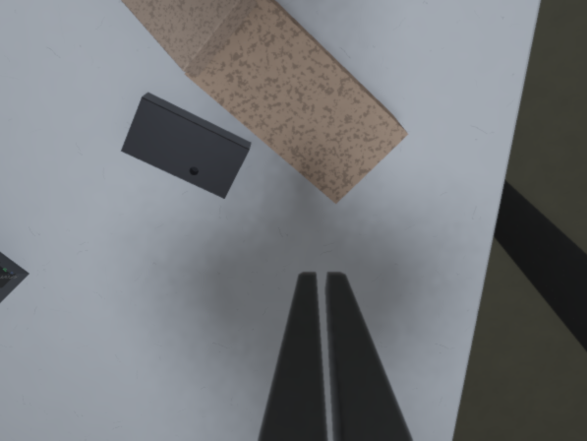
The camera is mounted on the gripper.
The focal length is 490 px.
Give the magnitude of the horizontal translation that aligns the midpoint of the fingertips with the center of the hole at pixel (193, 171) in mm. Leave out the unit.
70

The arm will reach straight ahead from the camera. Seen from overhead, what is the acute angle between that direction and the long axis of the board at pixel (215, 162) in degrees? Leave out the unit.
62

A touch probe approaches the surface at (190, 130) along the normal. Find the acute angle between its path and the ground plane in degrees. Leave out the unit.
90

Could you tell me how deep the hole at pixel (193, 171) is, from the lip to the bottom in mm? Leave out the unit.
6

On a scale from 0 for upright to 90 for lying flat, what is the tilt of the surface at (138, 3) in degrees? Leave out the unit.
60

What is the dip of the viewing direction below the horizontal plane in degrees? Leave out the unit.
64

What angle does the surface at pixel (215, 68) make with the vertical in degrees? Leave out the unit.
90

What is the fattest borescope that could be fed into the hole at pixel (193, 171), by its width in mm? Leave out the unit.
5

